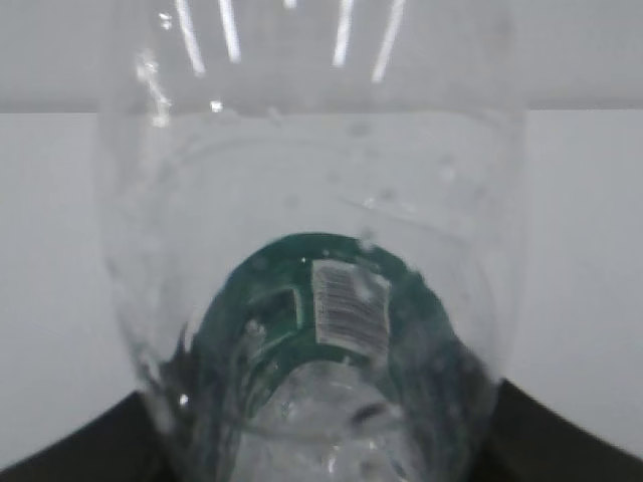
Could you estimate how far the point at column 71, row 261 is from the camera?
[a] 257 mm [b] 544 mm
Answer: a
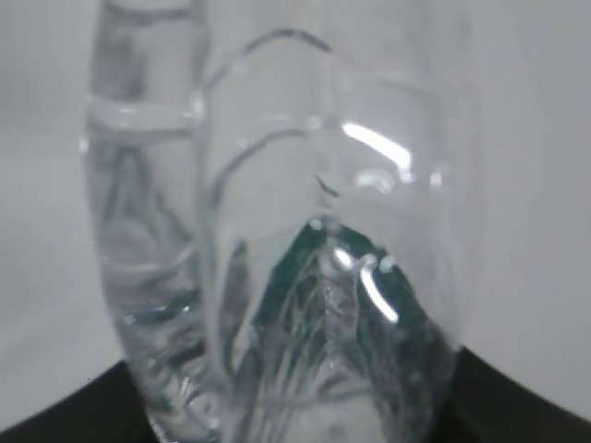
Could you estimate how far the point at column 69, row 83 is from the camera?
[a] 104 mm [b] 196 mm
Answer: b
